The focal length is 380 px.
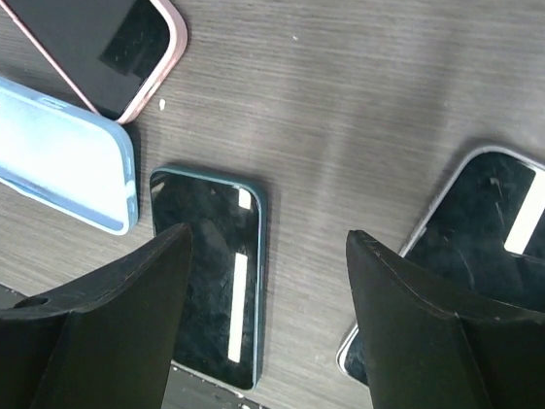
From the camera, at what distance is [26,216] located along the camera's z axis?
285 mm

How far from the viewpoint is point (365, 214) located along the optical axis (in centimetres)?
18.3

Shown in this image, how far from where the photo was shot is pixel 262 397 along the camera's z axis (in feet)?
0.846

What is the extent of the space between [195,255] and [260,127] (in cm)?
8.4

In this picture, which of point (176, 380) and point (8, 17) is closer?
point (8, 17)

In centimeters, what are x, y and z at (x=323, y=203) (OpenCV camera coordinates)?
(2.5, -0.1, 18.9)

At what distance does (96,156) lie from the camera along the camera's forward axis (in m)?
0.235

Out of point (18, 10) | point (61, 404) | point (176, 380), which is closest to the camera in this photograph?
point (61, 404)

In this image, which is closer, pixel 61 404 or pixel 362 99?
pixel 61 404

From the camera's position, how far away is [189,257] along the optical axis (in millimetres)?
149

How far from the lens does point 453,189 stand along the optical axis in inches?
6.07

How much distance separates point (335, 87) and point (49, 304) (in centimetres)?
13.7

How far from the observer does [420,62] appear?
0.150 meters

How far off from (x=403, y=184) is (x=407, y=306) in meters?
0.098

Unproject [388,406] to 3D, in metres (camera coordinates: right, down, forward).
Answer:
(0.030, 0.052, 0.098)

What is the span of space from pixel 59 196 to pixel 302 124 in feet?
0.605

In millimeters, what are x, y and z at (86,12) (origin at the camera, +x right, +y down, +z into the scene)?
(-93, -97, 187)

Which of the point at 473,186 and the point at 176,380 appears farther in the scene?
the point at 176,380

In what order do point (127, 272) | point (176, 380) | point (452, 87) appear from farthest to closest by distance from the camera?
point (176, 380)
point (452, 87)
point (127, 272)

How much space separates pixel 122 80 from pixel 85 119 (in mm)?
33

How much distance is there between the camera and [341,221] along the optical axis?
0.620ft

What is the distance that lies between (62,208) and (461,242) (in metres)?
0.241

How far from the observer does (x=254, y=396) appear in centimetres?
26.1
